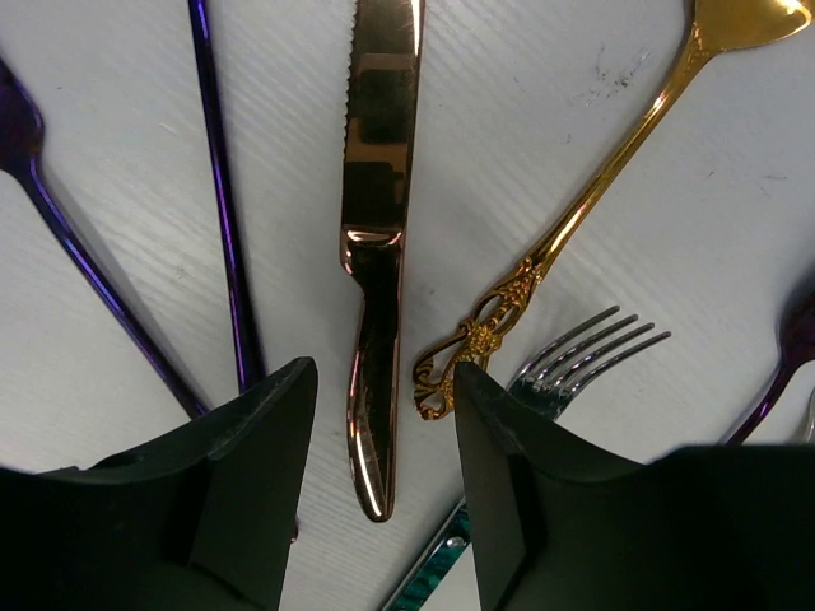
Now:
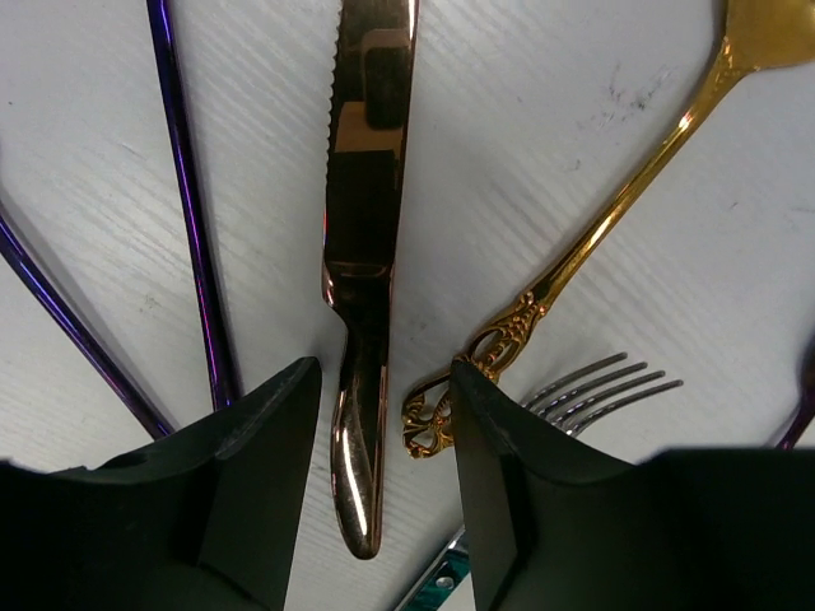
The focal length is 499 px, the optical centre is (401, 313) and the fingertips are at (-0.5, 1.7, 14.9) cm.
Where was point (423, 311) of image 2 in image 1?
[431, 278]
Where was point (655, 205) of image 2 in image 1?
[639, 175]
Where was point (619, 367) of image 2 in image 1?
[613, 320]
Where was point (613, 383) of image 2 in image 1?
[609, 338]
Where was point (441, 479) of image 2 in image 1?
[450, 442]
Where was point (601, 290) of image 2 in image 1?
[594, 256]
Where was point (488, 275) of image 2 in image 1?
[490, 243]
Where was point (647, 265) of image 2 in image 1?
[634, 231]
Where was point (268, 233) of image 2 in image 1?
[290, 206]
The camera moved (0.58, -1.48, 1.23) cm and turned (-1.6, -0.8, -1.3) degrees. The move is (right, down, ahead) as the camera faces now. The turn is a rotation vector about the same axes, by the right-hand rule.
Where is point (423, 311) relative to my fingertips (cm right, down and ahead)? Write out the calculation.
Same point in image 1: (431, 278)
Lens distortion: small
Without the rotation = (431, 278) rotated by (1.6, 0.8, 1.3) degrees = (439, 265)
Shift in y = 265 - 311 = -46 px
Pixels from centre = 265 - 313 = -48 px
Depth = (focal length · move down - pixels from centre · move ahead) / shift = (499 · (-1.48) - (-48) · 1.23) / (-46) = (-738.52 - (-59.04)) / (-46) = -679.48 / (-46) = 14.8 cm
Right of the camera = (x - centre x) · depth / focal length = (423 - 401) · 14.8 / 499 = 0.7 cm
Down from the camera = (y - centre y) · depth / focal length = (311 - 313) · 14.8 / 499 = -0.1 cm
Offset = (right, down, depth) - fingertips = (0.7, -0.1, 14.8) - (-0.5, 1.7, 14.9) = (1.2, -1.8, -0.1) cm
Would closing now pinch that exact spot? maybe
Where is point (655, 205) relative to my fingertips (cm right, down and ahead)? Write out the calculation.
Same point in image 1: (639, 175)
Lens distortion: small
Without the rotation = (639, 175) rotated by (1.6, 0.8, 1.3) degrees = (653, 164)
Shift in y = 164 - 205 = -41 px
Pixels from centre = 164 - 313 = -149 px
Depth = (focal length · move down - pixels from centre · move ahead) / shift = (499 · (-1.48) - (-149) · 1.23) / (-41) = (-738.52 - (-183.27)) / (-41) = -555.25 / (-41) = 13.5 cm
Right of the camera = (x - centre x) · depth / focal length = (655 - 401) · 13.5 / 499 = 6.9 cm
Down from the camera = (y - centre y) · depth / focal length = (205 - 313) · 13.5 / 499 = -2.9 cm
Offset = (right, down, depth) - fingertips = (6.9, -2.9, 13.5) - (-0.5, 1.7, 14.9) = (7.4, -4.6, -1.4) cm
Would closing now pinch that exact spot? no
